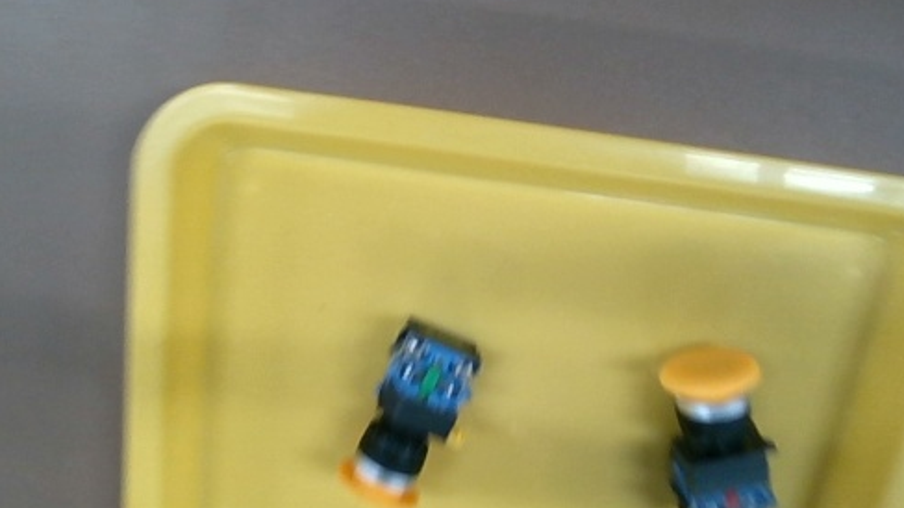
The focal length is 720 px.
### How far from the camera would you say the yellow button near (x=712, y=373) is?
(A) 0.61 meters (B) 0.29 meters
(B) 0.29 meters

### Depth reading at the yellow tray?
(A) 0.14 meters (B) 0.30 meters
(B) 0.30 meters

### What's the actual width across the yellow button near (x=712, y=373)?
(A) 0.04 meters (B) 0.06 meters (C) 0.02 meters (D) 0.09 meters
(A) 0.04 meters

